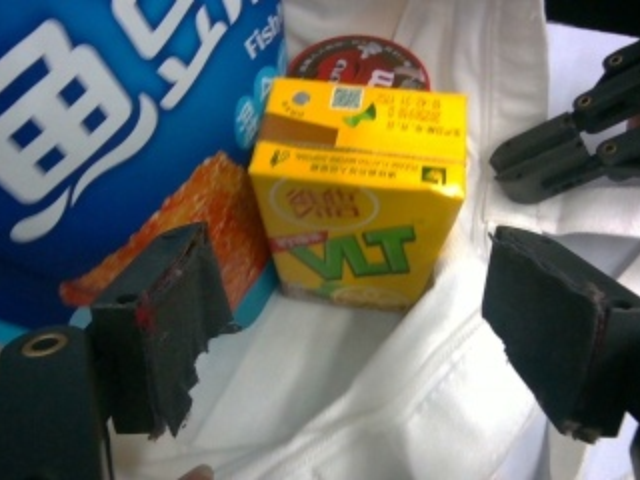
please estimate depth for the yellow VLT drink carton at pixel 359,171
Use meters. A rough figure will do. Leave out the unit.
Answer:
0.13
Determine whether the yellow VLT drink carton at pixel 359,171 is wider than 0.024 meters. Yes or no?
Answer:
Yes
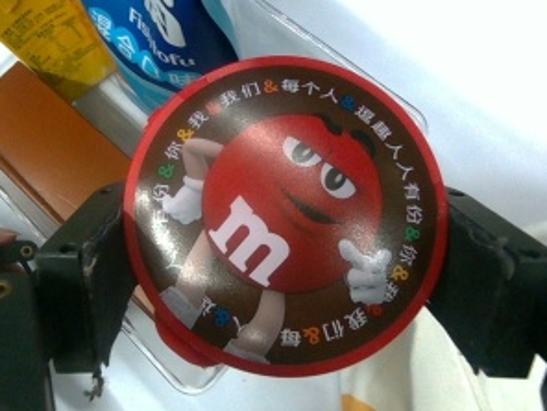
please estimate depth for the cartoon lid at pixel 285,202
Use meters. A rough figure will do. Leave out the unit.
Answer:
0.08
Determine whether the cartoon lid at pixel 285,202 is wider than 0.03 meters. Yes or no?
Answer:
Yes
